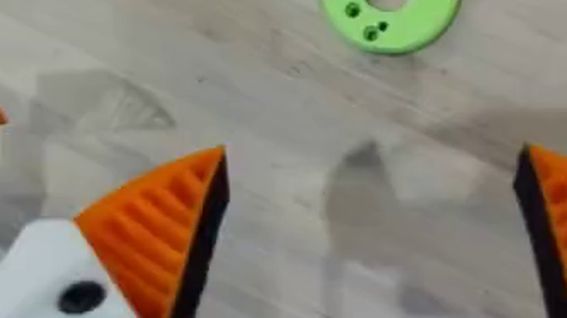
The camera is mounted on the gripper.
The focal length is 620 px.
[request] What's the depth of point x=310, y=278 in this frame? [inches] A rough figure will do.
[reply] 17 inches.
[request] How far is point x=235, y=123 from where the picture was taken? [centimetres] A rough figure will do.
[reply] 43 centimetres.
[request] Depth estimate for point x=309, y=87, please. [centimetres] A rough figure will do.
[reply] 42 centimetres.
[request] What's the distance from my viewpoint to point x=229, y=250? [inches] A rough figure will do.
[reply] 17 inches.
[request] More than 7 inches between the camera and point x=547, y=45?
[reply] Yes.
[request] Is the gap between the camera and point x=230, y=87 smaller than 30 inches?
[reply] Yes.
